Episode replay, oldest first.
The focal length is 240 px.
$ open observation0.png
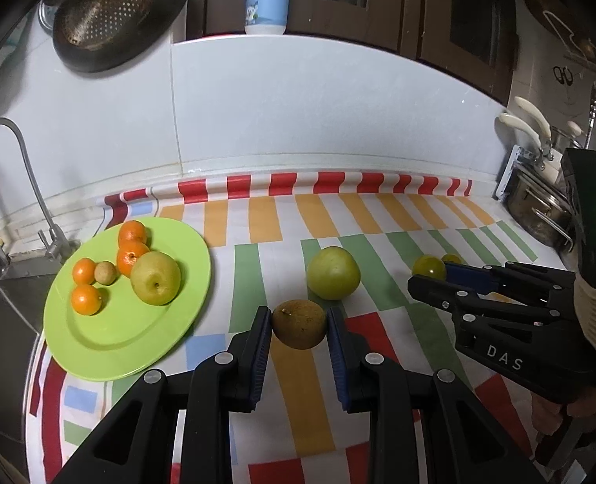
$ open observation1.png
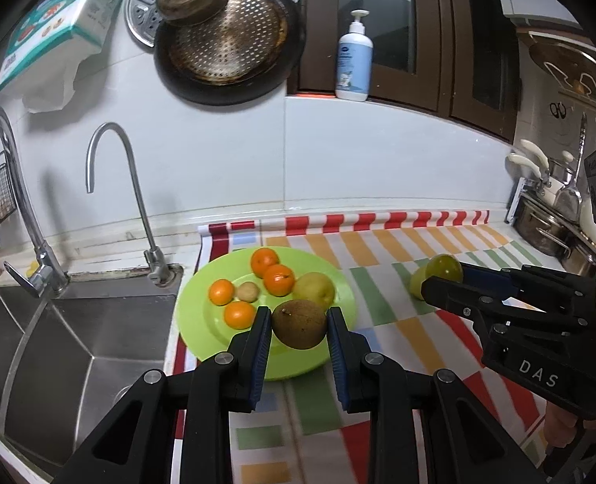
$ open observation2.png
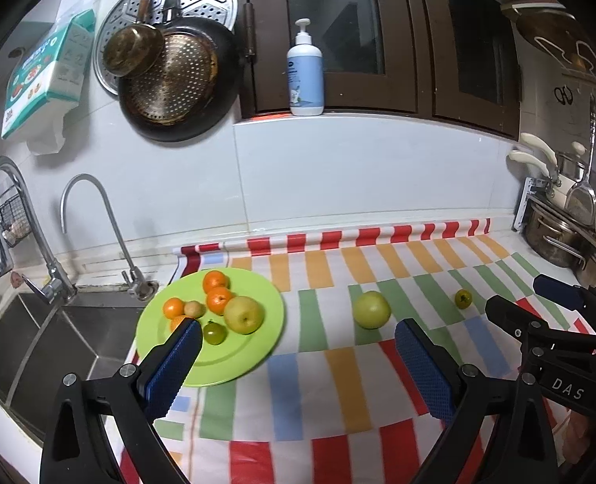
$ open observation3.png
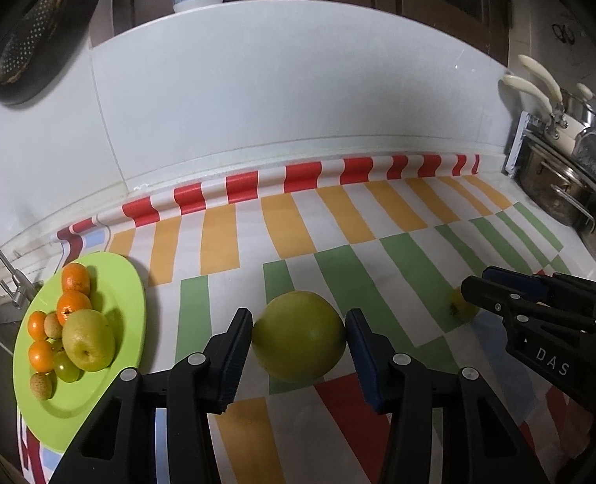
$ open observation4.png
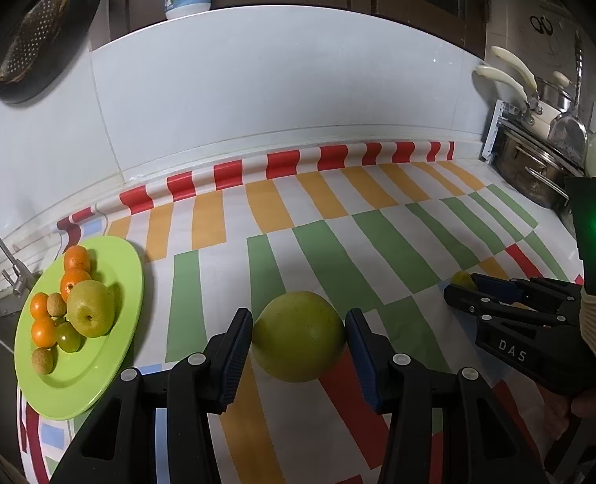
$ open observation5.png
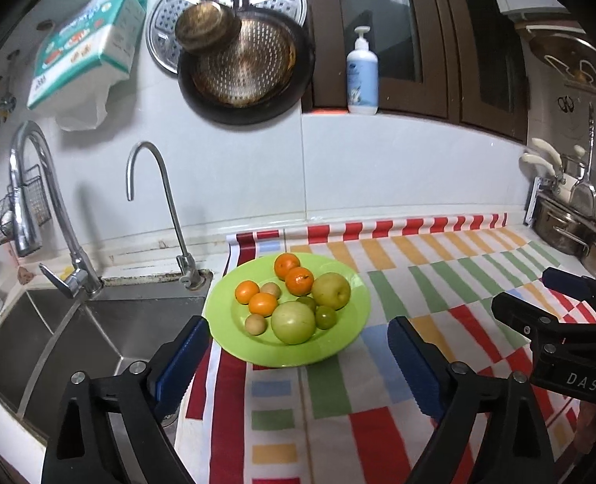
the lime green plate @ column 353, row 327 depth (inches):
10.5
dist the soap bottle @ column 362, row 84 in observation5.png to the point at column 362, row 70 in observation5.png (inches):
1.2
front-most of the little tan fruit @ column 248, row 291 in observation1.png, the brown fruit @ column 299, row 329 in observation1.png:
brown fruit
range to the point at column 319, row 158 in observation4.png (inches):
12.9
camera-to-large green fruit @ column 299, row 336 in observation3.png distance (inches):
3.8
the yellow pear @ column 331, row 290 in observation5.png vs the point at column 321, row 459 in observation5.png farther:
yellow pear @ column 331, row 290 in observation5.png
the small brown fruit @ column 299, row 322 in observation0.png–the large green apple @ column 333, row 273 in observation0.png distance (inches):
3.9
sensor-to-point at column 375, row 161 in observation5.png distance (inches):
17.1
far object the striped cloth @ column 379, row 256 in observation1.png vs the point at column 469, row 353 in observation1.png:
striped cloth @ column 379, row 256 in observation1.png
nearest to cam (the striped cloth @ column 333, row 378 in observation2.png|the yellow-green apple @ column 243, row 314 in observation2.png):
striped cloth
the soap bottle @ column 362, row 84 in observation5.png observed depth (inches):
14.4
